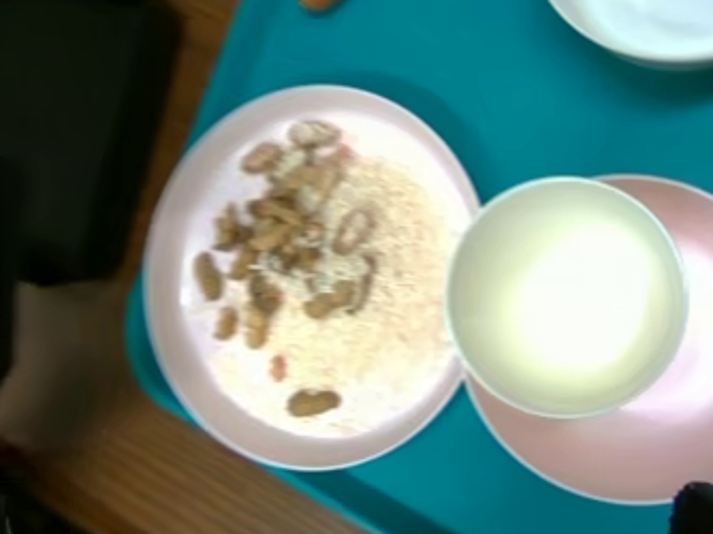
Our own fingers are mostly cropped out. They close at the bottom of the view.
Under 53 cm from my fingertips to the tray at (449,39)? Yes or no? yes
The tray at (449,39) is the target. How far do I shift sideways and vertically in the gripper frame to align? right: 5 cm and up: 3 cm
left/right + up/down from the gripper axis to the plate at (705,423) right: 14 cm and down: 9 cm
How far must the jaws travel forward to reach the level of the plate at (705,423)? roughly 14 cm
